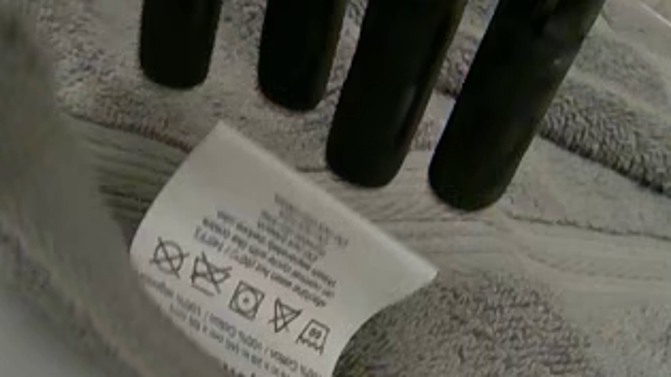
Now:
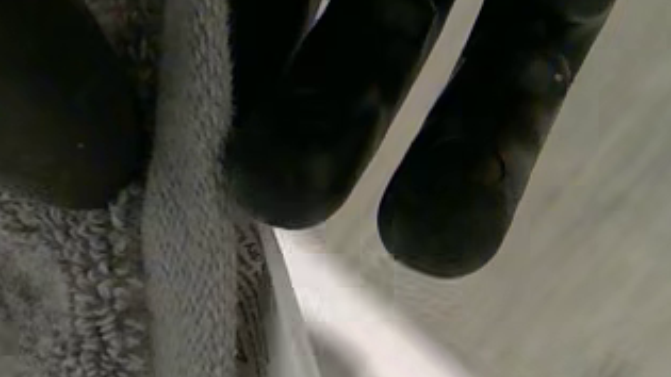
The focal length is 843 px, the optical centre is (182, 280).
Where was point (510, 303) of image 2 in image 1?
out of view
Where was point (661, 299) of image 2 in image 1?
out of view
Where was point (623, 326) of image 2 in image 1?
out of view
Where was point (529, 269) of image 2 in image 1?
out of view
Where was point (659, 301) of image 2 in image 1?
out of view
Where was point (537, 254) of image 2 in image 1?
out of view
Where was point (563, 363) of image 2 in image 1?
out of view
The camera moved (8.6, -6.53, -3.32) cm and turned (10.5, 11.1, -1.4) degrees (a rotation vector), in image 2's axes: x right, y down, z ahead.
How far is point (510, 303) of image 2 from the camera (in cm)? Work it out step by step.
Same point in image 1: out of view, so can't triangulate
Depth by eye ≈ 63.6 cm
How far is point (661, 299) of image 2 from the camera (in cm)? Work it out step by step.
Same point in image 1: out of view, so can't triangulate
Depth by eye ≈ 57.8 cm
